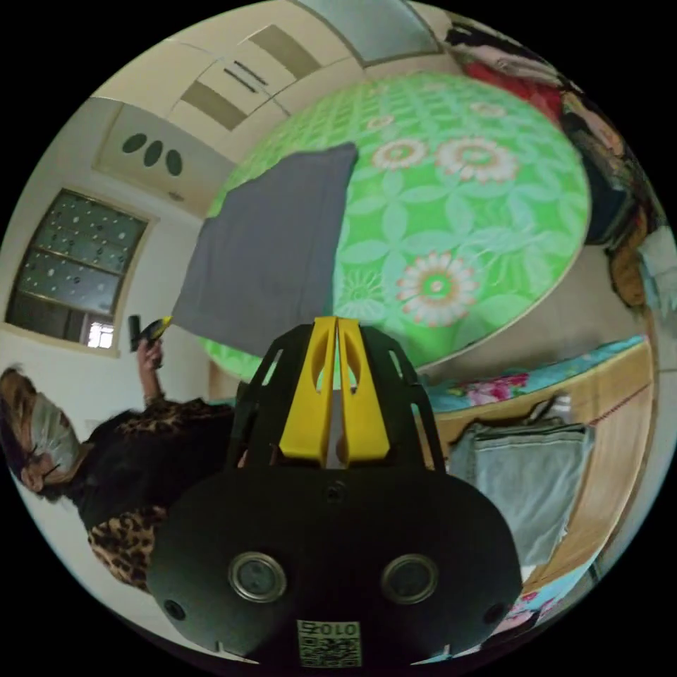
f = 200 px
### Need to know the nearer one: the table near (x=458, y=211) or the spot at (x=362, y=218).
the table near (x=458, y=211)

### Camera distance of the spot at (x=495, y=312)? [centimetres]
That's 14.7 cm.

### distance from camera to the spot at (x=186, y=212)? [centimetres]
Estimated at 155.0 cm.

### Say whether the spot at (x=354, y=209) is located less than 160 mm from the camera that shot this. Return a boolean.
false

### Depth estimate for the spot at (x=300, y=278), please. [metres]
Somewhere near 0.254 m.

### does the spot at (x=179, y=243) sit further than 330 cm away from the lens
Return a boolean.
false

